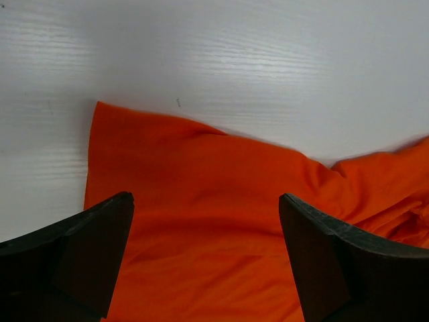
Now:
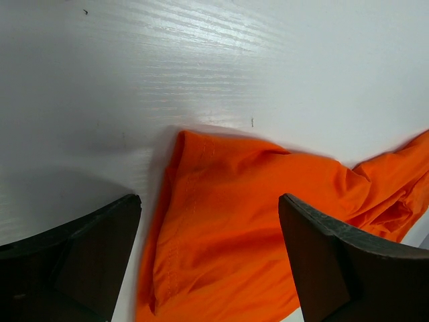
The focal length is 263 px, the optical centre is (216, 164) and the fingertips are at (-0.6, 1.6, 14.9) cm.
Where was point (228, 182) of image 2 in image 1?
[157, 158]
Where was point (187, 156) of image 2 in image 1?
[102, 128]
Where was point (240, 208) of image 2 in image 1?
[179, 188]
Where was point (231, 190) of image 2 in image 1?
[163, 168]
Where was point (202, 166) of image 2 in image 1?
[121, 139]
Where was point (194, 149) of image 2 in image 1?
[109, 121]
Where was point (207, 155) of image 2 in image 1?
[126, 129]
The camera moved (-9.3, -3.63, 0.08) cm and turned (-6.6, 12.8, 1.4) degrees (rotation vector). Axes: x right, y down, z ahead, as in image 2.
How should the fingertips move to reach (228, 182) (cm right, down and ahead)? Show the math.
Match in image 1: (157, 158)
Lens distortion: small
Without the rotation = (157, 158) rotated by (6.6, -12.8, -1.4) degrees = (89, 128)
Parallax in x = 89 - 228 = -139 px
Pixels from centre = 89 - 216 = -127 px
Depth = (focal length * move right - pixels from centre * move ahead) / parallax = (263 * (-9.3) - (-127) * 0.08) / (-139) = (-2445.9 - (-10.16)) / (-139) = -2435.74 / (-139) = 17.5 cm
Right of the camera = (x - centre x) * depth / focal length = (228 - 216) * 17.5 / 263 = 0.8 cm
Down from the camera = (y - centre y) * depth / focal length = (182 - 164) * 17.5 / 263 = 1.2 cm
Offset = (right, down, depth) - fingertips = (0.8, 1.2, 17.5) - (-0.6, 1.6, 14.9) = (1.4, -0.4, 2.6) cm
Between the fingers? no
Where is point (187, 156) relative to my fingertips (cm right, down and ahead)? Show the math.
Match in image 1: (102, 128)
Lens distortion: small
Without the rotation = (102, 128) rotated by (6.6, -12.8, -1.4) degrees = (18, 93)
Parallax in x = 18 - 187 = -169 px
Pixels from centre = 18 - 216 = -198 px
Depth = (focal length * move right - pixels from centre * move ahead) / parallax = (263 * (-9.3) - (-198) * 0.08) / (-169) = (-2445.9 - (-15.84)) / (-169) = -2430.06 / (-169) = 14.4 cm
Right of the camera = (x - centre x) * depth / focal length = (187 - 216) * 14.4 / 263 = -1.6 cm
Down from the camera = (y - centre y) * depth / focal length = (156 - 164) * 14.4 / 263 = -0.4 cm
Offset = (right, down, depth) - fingertips = (-1.6, -0.4, 14.4) - (-0.6, 1.6, 14.9) = (-1.0, -2.0, -0.5) cm
Between the fingers? maybe
